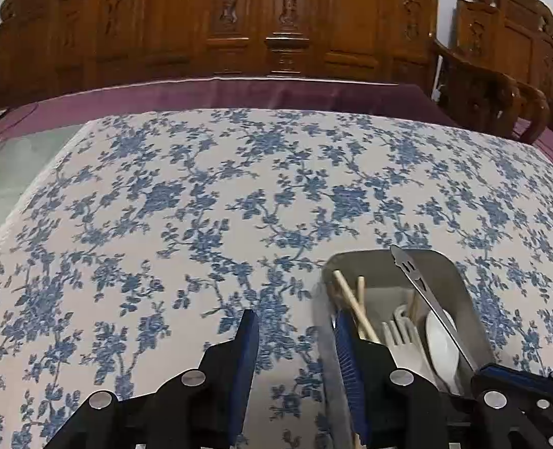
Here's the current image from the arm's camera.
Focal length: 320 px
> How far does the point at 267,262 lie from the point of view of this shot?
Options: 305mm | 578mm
305mm
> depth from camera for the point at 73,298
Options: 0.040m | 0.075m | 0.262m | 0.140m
0.262m
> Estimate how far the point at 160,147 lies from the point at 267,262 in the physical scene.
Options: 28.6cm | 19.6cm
28.6cm
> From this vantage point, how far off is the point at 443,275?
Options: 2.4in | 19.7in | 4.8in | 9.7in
9.7in
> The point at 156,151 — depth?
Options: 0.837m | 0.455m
0.455m
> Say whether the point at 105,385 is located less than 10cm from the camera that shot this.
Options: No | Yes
No
